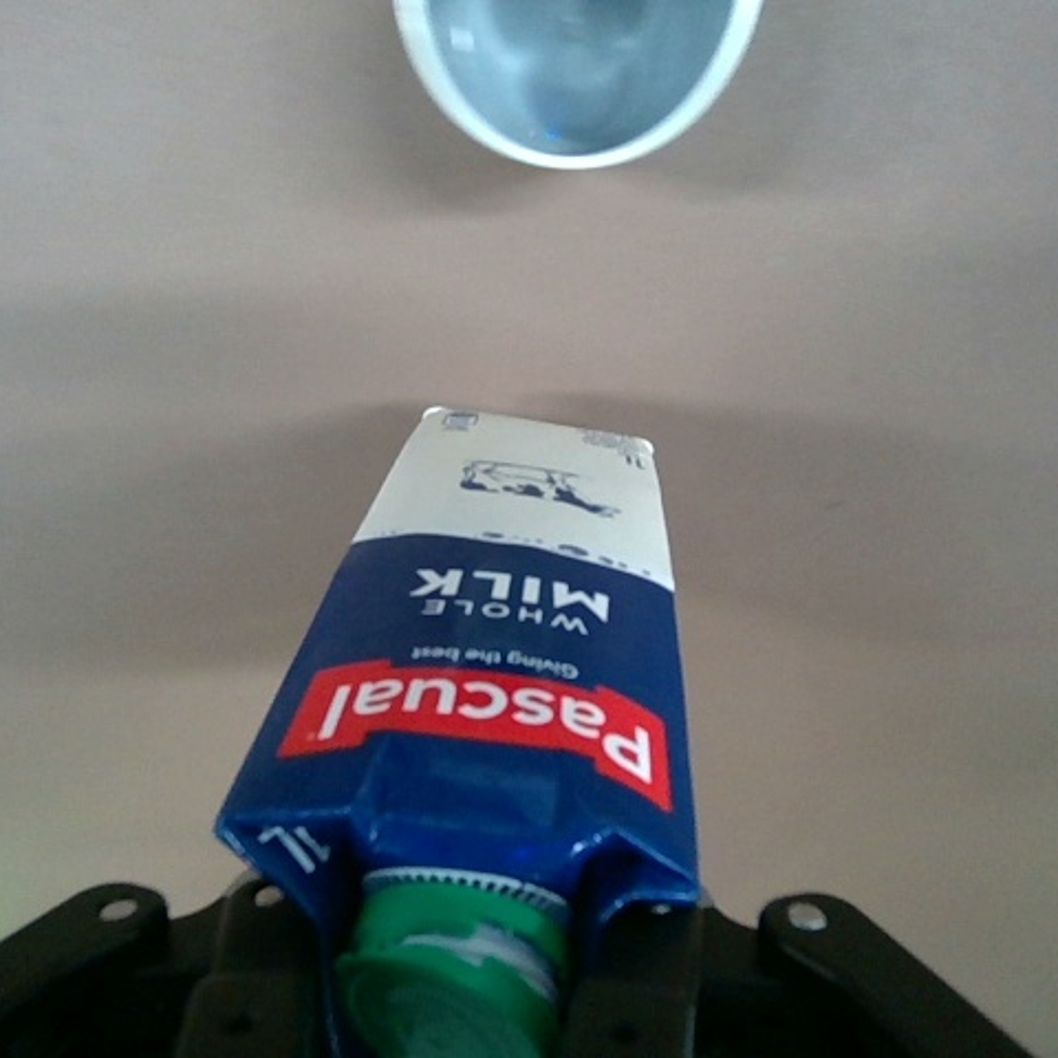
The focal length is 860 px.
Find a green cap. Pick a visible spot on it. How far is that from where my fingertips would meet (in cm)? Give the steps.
Where the fingertips would meet: pixel (480, 861), depth ~ 16.4 cm
Green cap: pixel (450, 970), depth ~ 9.7 cm
Forward = object depth - fingertip depth = 9.7 - 16.4 = -6.7 cm
Right of the fingertips ~ 0.1 cm
Down from the fingertips ~ -1.3 cm
Total distance = sqrt(forward**2 + right**2 + down**2) = sqrt((-6.7)**2 + 0.1**2 + (-1.3)**2) = 6.8 cm
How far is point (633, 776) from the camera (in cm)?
11.8
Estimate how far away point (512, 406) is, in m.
0.326
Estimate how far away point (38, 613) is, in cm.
37.0
